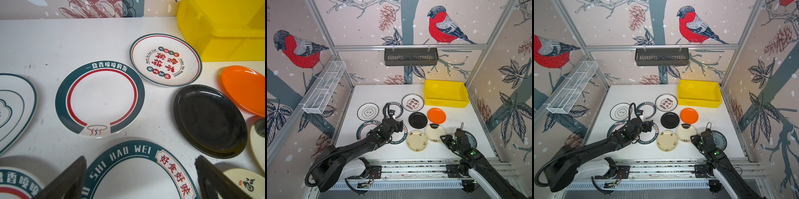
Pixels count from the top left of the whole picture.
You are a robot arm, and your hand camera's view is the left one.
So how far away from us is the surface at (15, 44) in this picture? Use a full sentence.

From the lens, the surface at (15, 44) is about 32.6 cm away.

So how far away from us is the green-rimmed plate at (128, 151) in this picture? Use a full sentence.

From the lens, the green-rimmed plate at (128, 151) is about 19.1 cm away.

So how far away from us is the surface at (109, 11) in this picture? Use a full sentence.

From the lens, the surface at (109, 11) is about 42.7 cm away.

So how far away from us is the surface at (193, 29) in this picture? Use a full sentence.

From the lens, the surface at (193, 29) is about 32.3 cm away.

